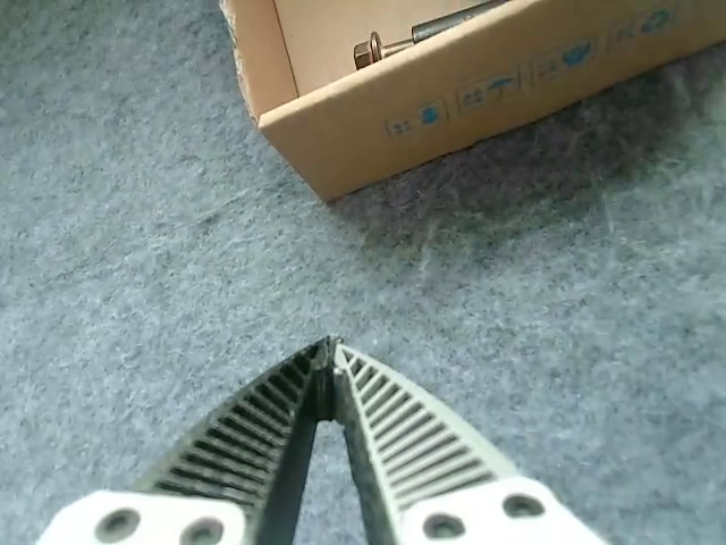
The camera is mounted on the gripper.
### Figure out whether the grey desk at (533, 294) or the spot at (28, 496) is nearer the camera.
The grey desk at (533, 294) is closer to the camera.

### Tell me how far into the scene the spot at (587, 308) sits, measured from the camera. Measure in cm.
Maybe 14.9 centimetres.

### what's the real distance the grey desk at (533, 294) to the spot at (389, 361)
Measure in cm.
Around 4.9 centimetres.

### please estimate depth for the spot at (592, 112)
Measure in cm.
Close to 16.7 centimetres.

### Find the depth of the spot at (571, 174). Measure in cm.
Estimated at 16.3 centimetres.

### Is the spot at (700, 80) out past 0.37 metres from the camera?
No.

